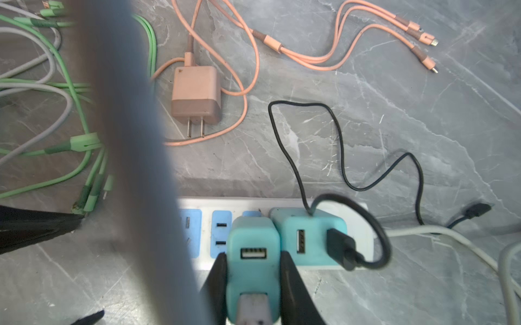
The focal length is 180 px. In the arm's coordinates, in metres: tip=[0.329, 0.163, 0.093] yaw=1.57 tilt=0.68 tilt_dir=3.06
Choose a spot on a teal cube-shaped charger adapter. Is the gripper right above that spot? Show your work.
Teal cube-shaped charger adapter: pixel (253, 239)
Where the gripper would land: (255, 262)
Error right in the picture ≈ -0.002 m
Error up in the picture ≈ 0.013 m
Picture right, in the arm's axes = (cos(yaw), sin(yaw)) = (cos(1.57), sin(1.57)) = (0.001, 1.000)
Picture up, in the arm's axes = (-sin(yaw), cos(yaw)) = (-1.000, 0.001)
Move = error right × picture right + error up × picture up = -0.002 × (0.001, 1.000) + 0.013 × (-1.000, 0.001) = (-0.013, -0.002) m
Target = tip + move = (0.329, 0.163) + (-0.013, -0.002) = (0.316, 0.161) m
Length of the move = √((-0.013)² + (-0.002)²) = 0.013 m
Lined up (within 0.02 m)? 0.013 < 0.02, so yes
